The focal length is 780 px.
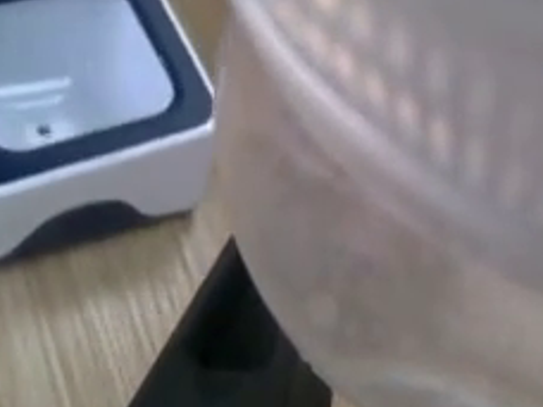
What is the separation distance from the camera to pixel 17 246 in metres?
0.30

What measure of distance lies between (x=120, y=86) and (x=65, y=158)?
0.106 feet

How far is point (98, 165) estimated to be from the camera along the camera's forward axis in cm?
29.0

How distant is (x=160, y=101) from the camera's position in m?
0.30

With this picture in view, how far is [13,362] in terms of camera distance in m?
0.29

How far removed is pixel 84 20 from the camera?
302mm

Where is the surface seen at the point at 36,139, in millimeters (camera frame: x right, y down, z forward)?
(-75, -22, 282)

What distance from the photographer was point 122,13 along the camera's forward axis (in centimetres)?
30.8

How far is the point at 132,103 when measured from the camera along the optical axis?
0.976 ft

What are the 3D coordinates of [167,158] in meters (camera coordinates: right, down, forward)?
(-0.036, -0.017, 0.306)

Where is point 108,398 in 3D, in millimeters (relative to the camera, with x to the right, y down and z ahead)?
(-54, 68, 295)

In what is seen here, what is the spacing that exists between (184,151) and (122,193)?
0.03m

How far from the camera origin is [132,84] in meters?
0.30

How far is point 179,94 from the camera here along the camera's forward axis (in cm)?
30.6

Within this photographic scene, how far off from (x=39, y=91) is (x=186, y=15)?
0.13m
